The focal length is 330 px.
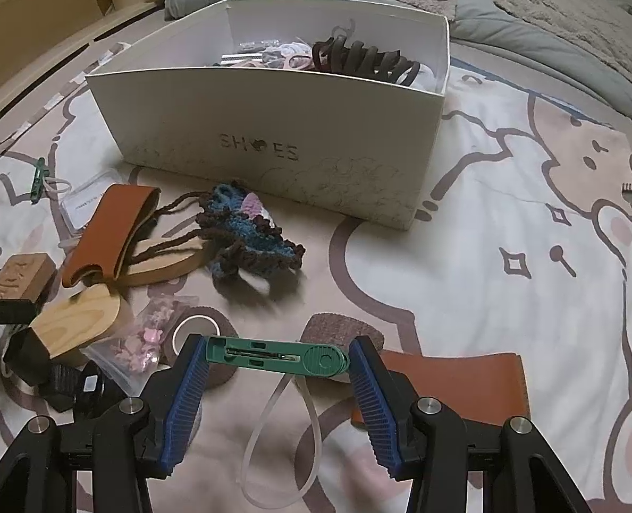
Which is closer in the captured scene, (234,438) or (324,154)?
(234,438)

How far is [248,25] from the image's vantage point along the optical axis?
0.382 metres

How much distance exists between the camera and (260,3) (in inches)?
13.75

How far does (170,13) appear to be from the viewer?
2.050 ft

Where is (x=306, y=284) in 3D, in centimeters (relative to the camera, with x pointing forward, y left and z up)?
(21.8, 0.6, -1.9)

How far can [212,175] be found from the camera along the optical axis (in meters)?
0.278

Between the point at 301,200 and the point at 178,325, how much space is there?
5.53 inches

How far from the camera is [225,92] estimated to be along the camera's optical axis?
7.79 inches

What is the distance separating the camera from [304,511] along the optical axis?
0.135m

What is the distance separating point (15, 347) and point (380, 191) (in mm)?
269

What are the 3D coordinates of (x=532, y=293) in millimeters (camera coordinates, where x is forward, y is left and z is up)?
(213, -168, -28)

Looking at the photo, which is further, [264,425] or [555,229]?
[555,229]

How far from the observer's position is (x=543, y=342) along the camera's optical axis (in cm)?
19.0

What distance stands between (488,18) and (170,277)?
81.3 centimetres

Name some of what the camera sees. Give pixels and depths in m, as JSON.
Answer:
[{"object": "folded grey quilt", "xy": [474, 8], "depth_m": 0.526}, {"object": "flat green plastic clip", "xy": [277, 355], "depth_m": 0.111}]

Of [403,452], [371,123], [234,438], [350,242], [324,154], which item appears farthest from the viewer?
[350,242]

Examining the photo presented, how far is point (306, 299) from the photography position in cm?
21.2

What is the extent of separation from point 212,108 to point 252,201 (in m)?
0.076
